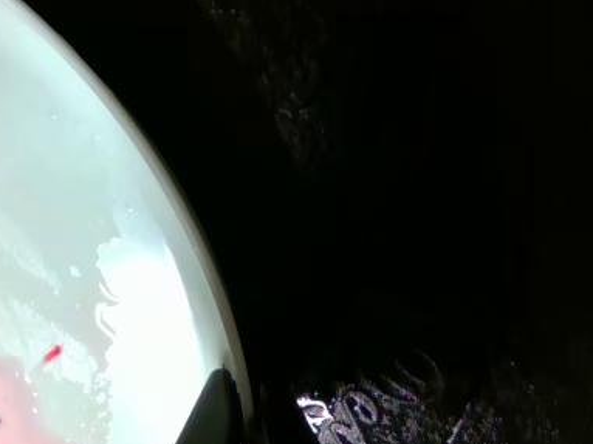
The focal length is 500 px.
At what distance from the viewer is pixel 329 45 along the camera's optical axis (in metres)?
0.08

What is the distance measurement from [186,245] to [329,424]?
4.7 centimetres

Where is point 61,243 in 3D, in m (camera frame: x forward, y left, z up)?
(0.095, 0.047, -0.004)

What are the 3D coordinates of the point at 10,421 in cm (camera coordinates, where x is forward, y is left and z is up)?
(10.9, 6.7, -4.7)

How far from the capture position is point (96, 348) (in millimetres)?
100

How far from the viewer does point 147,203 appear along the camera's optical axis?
0.291 ft

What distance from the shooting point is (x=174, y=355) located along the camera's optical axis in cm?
9.8

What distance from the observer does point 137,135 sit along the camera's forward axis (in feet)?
0.28

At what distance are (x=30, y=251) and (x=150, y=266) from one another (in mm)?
27

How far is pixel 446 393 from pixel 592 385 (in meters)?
0.02

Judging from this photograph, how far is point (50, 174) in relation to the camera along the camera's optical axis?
0.297 ft

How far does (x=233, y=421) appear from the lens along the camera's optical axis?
73mm

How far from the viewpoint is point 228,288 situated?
3.64 inches

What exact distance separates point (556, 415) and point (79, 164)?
0.10 meters

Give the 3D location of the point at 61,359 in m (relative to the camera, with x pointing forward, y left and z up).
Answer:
(0.102, 0.051, -0.030)

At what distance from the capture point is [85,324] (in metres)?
0.10
